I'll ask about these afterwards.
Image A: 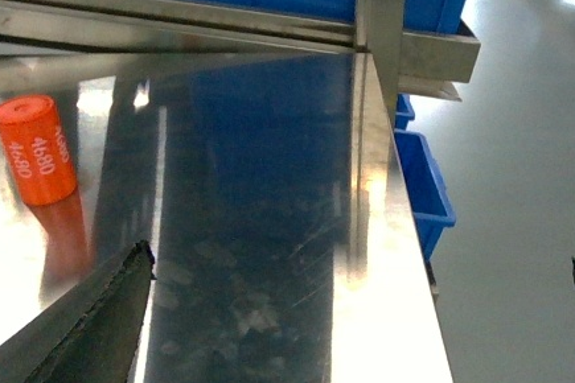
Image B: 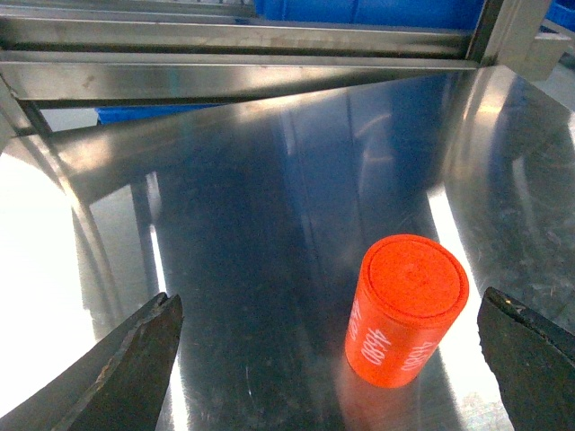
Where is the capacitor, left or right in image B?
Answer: right
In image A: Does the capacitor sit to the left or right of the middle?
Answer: left
